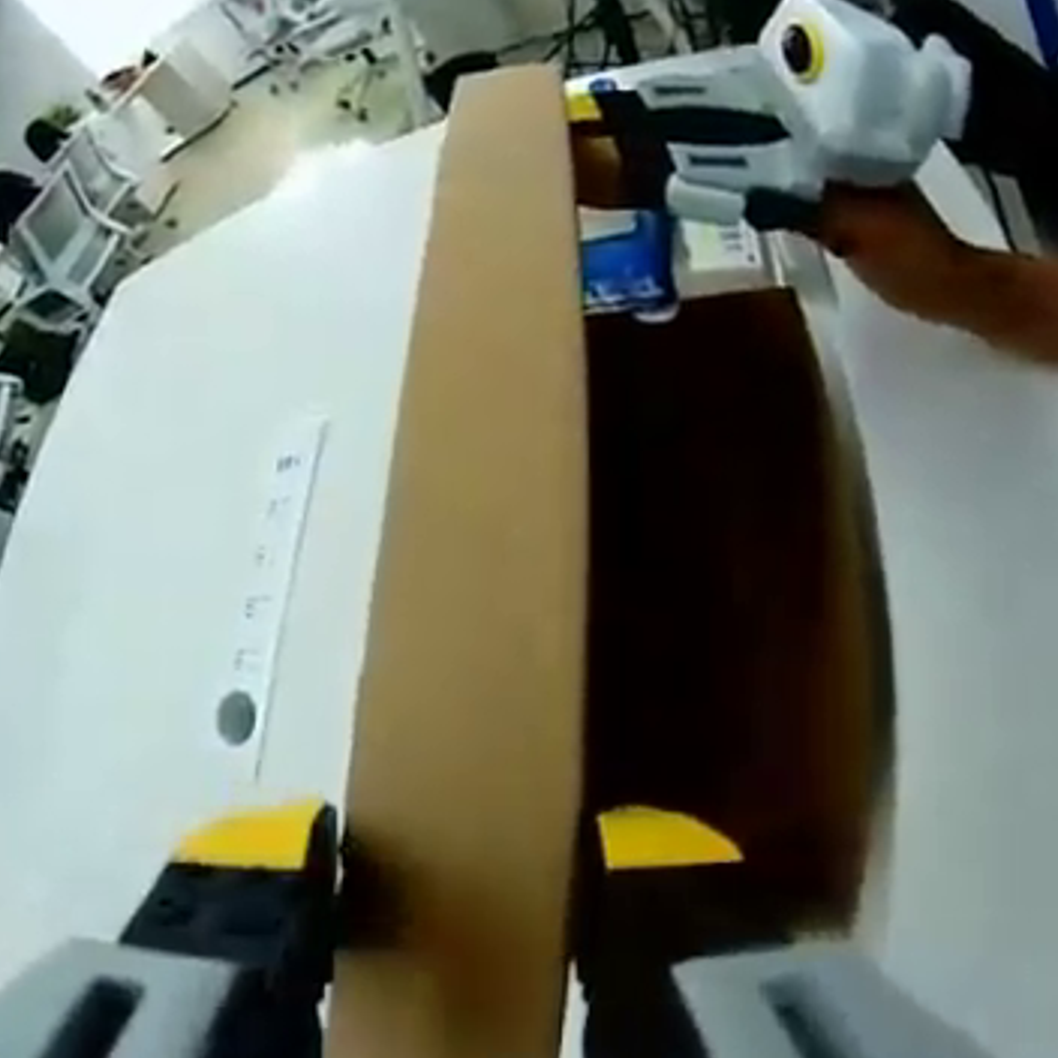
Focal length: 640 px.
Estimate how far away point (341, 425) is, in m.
0.515
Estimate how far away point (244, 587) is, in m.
0.493
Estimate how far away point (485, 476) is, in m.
0.123
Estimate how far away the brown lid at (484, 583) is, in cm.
12.1
